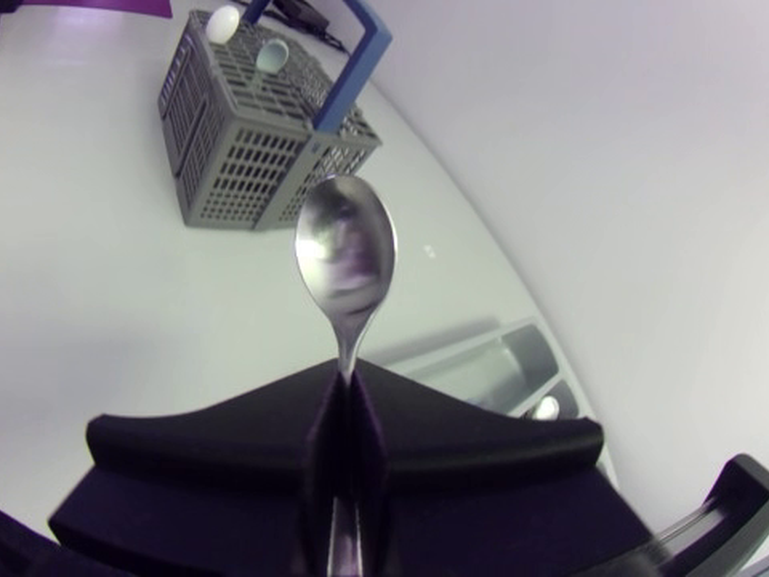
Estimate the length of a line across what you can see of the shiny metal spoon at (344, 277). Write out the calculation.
Physical size: about 2.4 cm
Endpoints: (309, 292), (394, 258)
Size in pixels = sqrt((394 - 309)^2 + (292 - 258)^2) = 92 px
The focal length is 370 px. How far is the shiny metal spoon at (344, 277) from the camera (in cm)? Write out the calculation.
Distance = focal length * physical size / size in pixels = 370 * 2.4 / 92 = 9.7 cm
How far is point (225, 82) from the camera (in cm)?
22.5
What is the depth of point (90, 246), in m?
0.221
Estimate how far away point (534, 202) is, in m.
0.635
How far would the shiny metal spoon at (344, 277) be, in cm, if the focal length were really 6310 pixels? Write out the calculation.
Distance = focal length * physical size / size in pixels = 6310 * 2.4 / 92 = 164.6 cm
